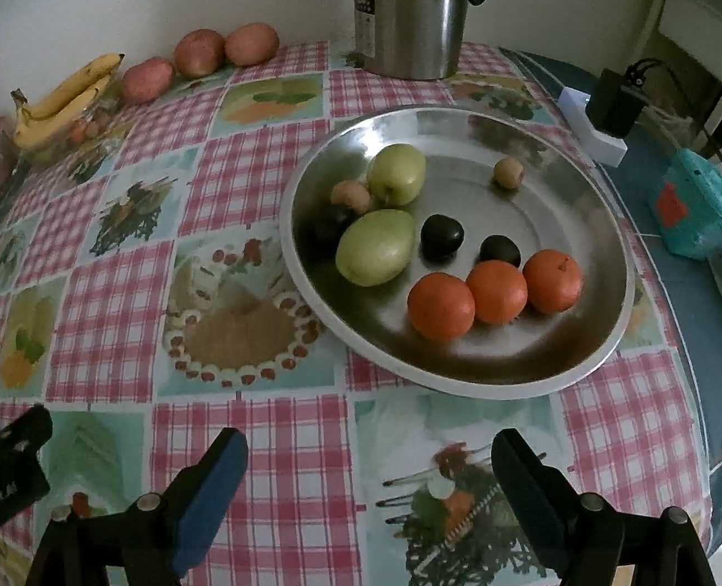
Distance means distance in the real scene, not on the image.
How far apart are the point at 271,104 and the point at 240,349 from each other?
261 mm

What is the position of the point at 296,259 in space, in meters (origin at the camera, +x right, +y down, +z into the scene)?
(-0.034, -0.018, 0.178)

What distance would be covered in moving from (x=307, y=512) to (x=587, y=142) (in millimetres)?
397

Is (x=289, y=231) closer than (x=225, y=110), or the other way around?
(x=289, y=231)

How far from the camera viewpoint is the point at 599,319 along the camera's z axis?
0.169 m

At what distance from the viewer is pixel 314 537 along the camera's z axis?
0.133 m

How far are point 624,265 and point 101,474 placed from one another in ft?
1.206

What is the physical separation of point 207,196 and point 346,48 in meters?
0.316

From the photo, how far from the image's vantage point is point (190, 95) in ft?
1.134

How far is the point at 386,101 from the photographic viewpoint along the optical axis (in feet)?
0.989

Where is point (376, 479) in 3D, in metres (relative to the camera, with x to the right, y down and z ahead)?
(0.007, 0.091, 0.149)

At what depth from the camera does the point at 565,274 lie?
0.558 feet

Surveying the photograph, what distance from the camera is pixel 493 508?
136mm

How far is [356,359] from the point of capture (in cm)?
18.5

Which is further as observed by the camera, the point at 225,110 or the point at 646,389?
the point at 225,110

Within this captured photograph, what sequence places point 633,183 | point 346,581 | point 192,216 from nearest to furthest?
point 346,581 → point 192,216 → point 633,183

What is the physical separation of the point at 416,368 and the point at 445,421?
42 mm

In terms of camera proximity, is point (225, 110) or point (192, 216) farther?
point (225, 110)

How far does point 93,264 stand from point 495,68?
51.0 centimetres

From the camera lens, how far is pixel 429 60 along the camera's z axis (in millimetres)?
312

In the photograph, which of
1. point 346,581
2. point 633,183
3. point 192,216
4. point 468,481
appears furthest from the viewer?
point 633,183

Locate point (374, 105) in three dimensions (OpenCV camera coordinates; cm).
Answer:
(1.2, -18.7, 29.9)

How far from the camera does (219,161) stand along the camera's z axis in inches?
10.65
